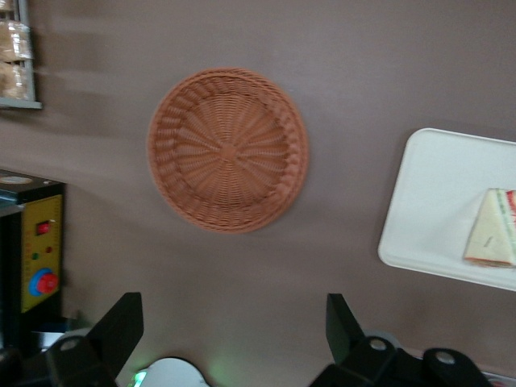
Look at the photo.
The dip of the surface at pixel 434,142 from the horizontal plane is 0 deg.
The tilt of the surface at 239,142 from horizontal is 1 deg.
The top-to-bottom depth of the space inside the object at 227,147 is 2 inches.
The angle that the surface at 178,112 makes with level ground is 53 deg.
